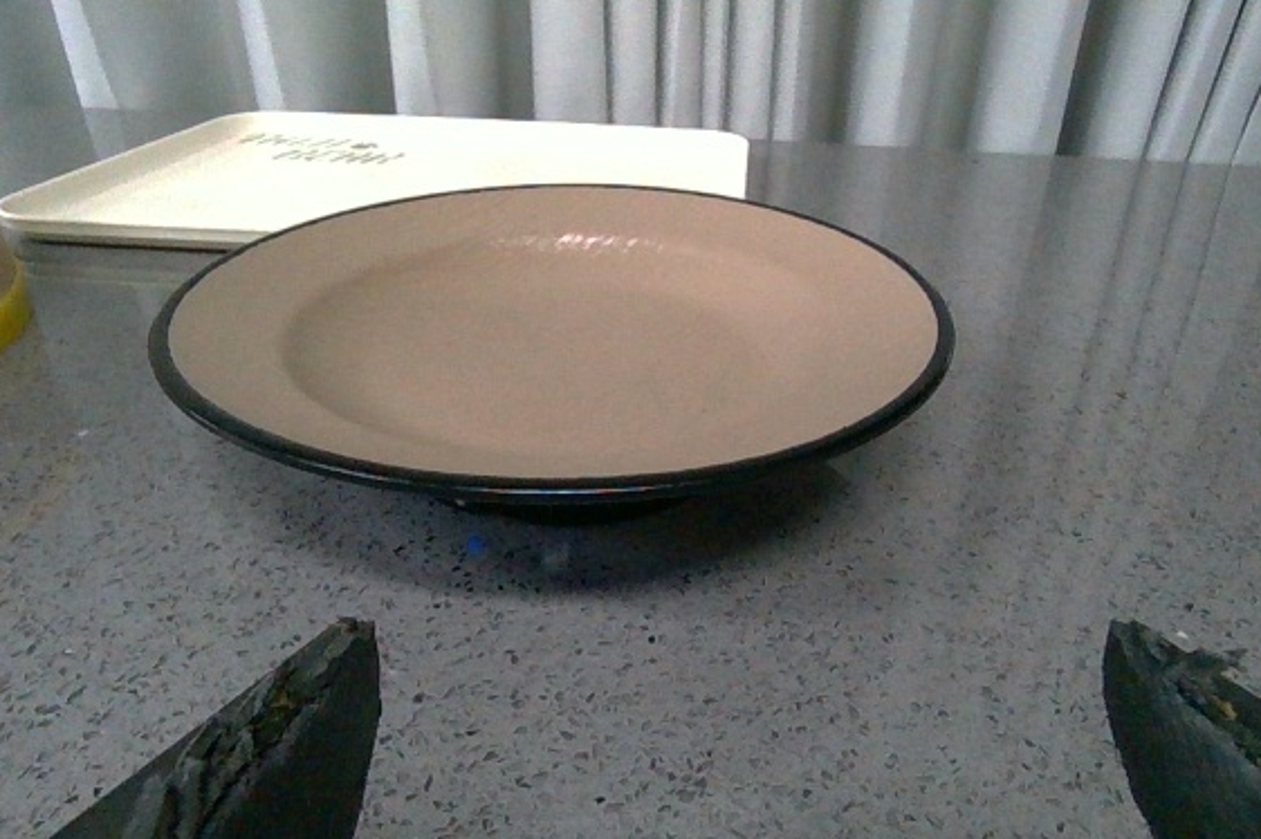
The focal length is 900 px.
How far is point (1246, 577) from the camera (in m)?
0.23
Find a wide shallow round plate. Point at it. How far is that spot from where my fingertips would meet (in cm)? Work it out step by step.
Where the fingertips would meet: pixel (719, 647), depth: about 10.0 cm
Wide shallow round plate: pixel (550, 344), depth: about 30.5 cm
Ahead = object depth - fingertip depth = 30.5 - 10.0 = 20.5 cm
Right of the fingertips: about -4.2 cm
Down from the fingertips: about -5.7 cm
Total distance = sqrt(ahead^2 + right^2 + down^2) = sqrt(20.5^2 + (-4.2)^2 + (-5.7)^2) = 21.7 cm
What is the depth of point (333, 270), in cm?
29.5
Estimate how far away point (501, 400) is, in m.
0.28
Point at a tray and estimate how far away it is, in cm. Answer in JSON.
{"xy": [236, 178], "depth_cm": 56.5}
